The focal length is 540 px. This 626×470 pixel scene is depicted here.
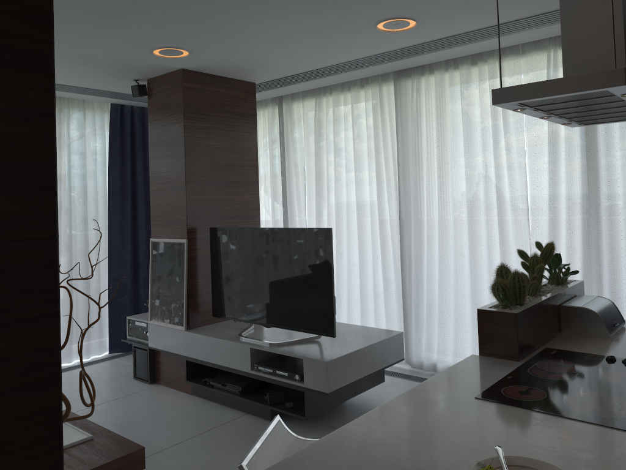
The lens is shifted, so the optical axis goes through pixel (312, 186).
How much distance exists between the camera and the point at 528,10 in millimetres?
3217

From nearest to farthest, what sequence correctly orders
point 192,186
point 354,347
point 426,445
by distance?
point 426,445 → point 354,347 → point 192,186

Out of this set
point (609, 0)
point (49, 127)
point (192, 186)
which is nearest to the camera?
point (49, 127)

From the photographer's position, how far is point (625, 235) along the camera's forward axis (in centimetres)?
357

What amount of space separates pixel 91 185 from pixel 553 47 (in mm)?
4356

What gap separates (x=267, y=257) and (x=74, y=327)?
256cm

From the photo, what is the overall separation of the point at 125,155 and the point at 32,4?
5.67 metres

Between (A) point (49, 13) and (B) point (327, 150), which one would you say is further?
(B) point (327, 150)

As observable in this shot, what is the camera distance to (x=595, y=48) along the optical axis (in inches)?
91.8

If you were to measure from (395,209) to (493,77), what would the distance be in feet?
4.51

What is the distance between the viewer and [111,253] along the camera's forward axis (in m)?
5.52

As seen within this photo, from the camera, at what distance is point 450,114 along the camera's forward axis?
4359 millimetres

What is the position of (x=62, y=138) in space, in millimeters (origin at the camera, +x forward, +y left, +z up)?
(5169, 2402, 460)

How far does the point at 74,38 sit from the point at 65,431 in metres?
2.30

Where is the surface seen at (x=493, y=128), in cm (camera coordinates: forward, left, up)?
(409, -137, 44)

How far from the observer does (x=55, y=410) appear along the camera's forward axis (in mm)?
293

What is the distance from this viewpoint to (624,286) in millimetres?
3595

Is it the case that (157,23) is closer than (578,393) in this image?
No

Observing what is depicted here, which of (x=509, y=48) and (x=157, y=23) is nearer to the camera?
(x=157, y=23)

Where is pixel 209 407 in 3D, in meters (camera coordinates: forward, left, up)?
(3.91, 0.75, -1.60)

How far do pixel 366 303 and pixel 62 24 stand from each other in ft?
10.9

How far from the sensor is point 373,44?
12.5 ft

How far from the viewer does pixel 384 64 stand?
14.3 ft
